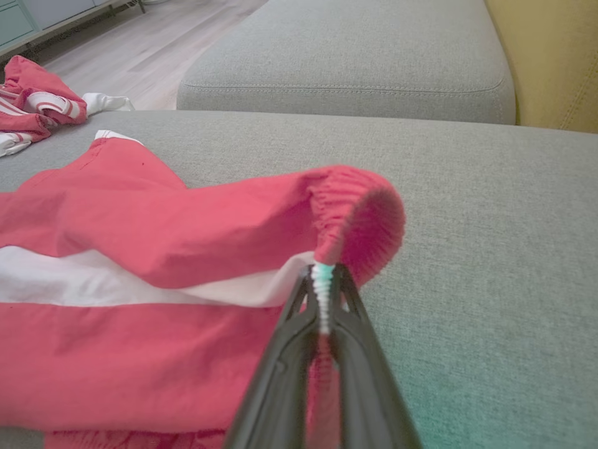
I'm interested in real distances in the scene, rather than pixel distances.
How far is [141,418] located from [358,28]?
0.599m

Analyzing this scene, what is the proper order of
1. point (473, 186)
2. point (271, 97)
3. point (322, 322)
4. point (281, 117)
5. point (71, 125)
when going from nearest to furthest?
1. point (322, 322)
2. point (473, 186)
3. point (281, 117)
4. point (71, 125)
5. point (271, 97)

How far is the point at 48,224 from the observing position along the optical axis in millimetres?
189

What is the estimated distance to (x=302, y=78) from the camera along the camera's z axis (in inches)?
18.93

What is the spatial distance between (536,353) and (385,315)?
2.73 inches

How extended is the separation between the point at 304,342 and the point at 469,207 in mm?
169

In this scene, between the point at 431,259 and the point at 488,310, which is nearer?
the point at 488,310

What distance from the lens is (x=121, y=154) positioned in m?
0.270

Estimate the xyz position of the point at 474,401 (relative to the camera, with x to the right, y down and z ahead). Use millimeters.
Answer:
(74, 74, 117)

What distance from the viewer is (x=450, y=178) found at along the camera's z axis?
8.57 inches

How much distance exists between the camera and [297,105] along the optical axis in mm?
484

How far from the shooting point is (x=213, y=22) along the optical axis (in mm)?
2197

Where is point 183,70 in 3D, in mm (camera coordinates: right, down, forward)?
(-571, -764, 1616)

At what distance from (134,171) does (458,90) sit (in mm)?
414

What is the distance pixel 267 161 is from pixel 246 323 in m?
0.168

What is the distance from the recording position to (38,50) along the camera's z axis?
2191mm

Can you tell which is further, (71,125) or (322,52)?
(322,52)

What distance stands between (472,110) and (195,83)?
1.434 feet

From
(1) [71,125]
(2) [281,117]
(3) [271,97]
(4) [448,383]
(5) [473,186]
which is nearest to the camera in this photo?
(4) [448,383]

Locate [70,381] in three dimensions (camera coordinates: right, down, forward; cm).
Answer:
(-8.8, 6.0, 11.6)

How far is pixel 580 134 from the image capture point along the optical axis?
0.869 feet

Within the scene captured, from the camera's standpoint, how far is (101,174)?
0.769 ft

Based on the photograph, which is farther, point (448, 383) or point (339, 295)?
point (448, 383)
